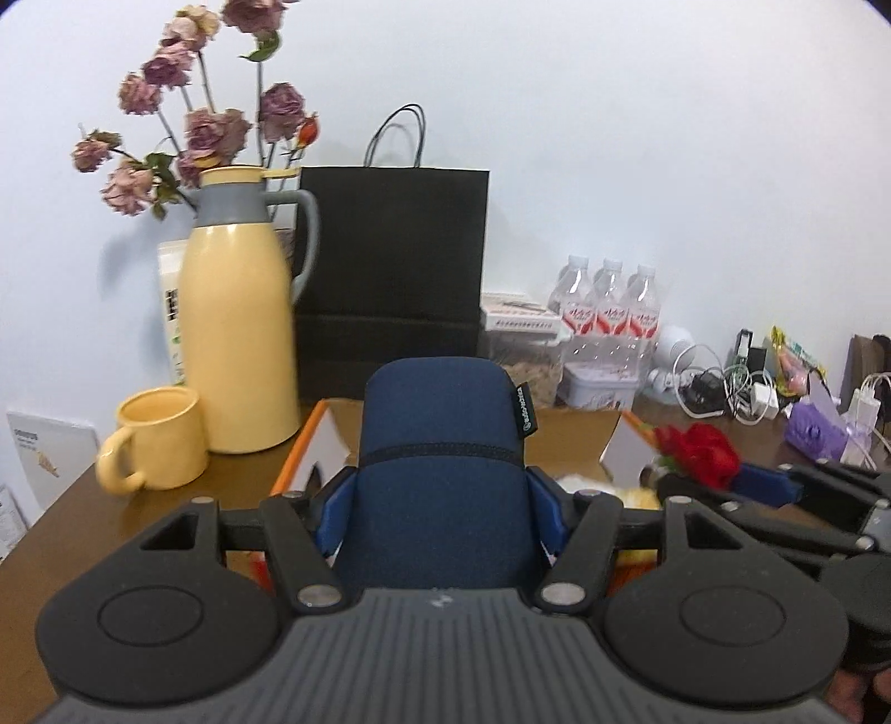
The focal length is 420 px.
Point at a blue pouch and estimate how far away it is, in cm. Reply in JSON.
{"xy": [443, 474], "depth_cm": 13.0}
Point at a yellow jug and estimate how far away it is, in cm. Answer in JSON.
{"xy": [237, 334], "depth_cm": 39.0}
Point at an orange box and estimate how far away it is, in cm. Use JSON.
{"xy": [304, 440], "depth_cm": 33.1}
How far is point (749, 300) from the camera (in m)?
0.672
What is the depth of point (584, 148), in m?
0.576
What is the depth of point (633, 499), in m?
0.297
